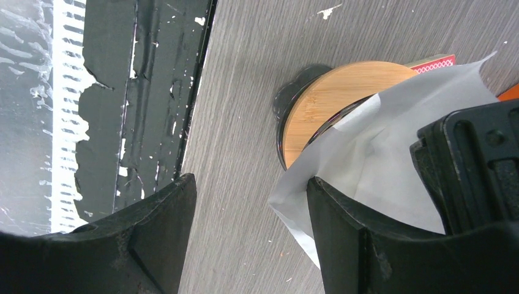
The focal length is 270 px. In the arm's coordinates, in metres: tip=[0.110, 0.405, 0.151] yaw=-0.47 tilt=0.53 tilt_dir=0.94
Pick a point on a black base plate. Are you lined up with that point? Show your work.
Black base plate: pixel (147, 92)
Going straight down, the gripper lands at: (240, 121)
Gap right in the picture ~ -0.091 m
Gap up in the picture ~ 0.033 m
Picture right, in the arm's axes = (cos(yaw), sin(yaw)) = (cos(-0.47), sin(-0.47)) = (0.892, -0.453)
Picture up, in the arm's axes = (-sin(yaw), cos(yaw)) = (0.453, 0.892)
Move = gap right * picture right + gap up * picture up = -0.091 * (0.892, -0.453) + 0.033 * (0.453, 0.892) = (-0.066, 0.071) m
Goal = tip + move = (0.110, 0.405) + (-0.066, 0.071) = (0.044, 0.476) m
Distance to move = sqrt((-0.066)**2 + 0.071**2) = 0.097 m
Lined up (within 0.02 m)? 0.097 >= 0.02, so no
